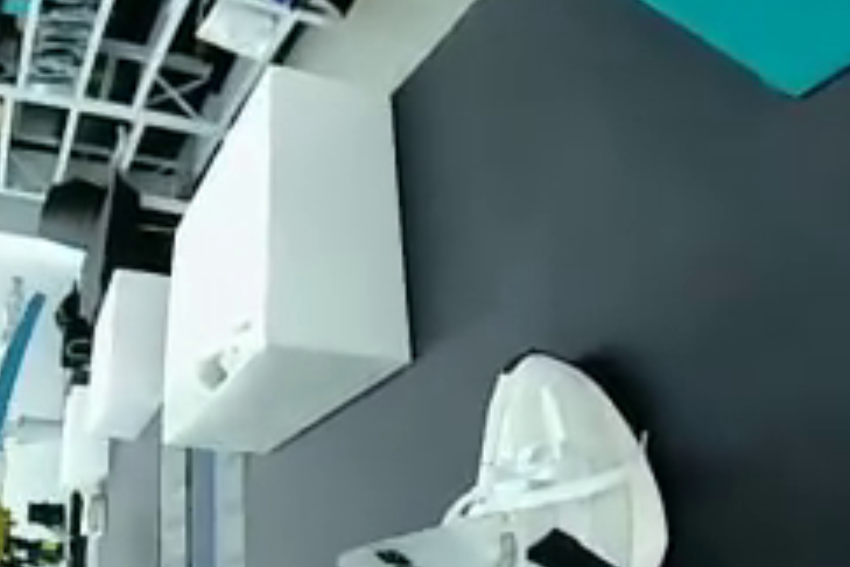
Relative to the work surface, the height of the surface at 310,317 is 0.10 metres.
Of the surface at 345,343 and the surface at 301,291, the surface at 301,291 is higher.
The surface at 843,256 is 0.00 metres above the work surface.
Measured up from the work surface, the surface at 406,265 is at 0.00 metres.
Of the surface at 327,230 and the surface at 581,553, the surface at 581,553 is lower.
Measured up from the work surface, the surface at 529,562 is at 0.08 metres.
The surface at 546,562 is 0.07 metres above the work surface.
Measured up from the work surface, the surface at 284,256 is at 0.13 metres.
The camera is 0.33 metres above the work surface.
